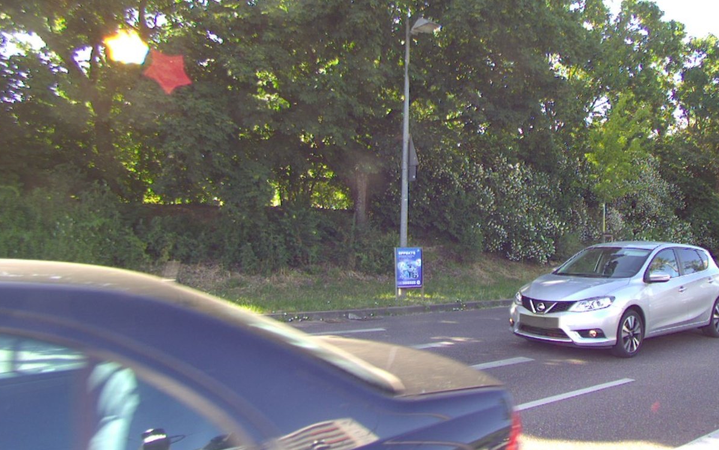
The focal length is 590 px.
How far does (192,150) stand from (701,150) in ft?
95.4

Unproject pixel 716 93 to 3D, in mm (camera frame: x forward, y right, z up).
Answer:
(27322, 17226, 6132)

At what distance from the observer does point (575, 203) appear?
22.2m

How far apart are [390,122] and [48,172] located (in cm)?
915

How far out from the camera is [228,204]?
1355 centimetres

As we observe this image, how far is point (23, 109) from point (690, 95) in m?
26.6

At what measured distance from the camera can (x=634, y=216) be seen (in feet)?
84.9

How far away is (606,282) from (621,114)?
1858cm

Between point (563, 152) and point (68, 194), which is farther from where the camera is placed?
point (563, 152)

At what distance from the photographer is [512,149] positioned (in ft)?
75.3

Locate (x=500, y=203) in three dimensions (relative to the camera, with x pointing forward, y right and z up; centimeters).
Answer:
(1992, 481, 70)

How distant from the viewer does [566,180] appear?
24416 mm

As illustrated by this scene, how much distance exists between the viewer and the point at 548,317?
7774 millimetres

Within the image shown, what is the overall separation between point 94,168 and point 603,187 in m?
16.4

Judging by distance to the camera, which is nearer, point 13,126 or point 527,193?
point 13,126

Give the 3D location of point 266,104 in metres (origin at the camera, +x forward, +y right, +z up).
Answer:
(13.27, -1.99, 2.51)

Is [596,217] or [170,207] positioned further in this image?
[596,217]

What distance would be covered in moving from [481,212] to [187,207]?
31.2 ft

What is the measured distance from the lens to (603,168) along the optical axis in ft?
72.1

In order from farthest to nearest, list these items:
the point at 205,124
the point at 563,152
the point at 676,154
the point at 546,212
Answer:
the point at 676,154
the point at 563,152
the point at 546,212
the point at 205,124

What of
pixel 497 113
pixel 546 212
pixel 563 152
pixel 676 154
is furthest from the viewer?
pixel 676 154

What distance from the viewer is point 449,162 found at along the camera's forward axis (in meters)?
20.8

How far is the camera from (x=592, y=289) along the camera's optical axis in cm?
764
